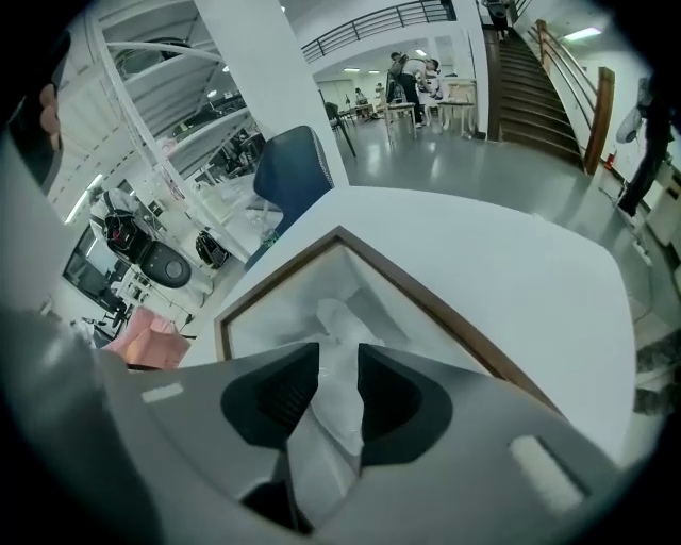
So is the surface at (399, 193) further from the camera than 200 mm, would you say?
Yes
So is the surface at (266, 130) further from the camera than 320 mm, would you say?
Yes
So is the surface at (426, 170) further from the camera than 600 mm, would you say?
Yes
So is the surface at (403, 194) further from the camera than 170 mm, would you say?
Yes
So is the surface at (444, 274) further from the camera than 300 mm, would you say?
No
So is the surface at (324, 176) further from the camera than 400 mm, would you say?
Yes
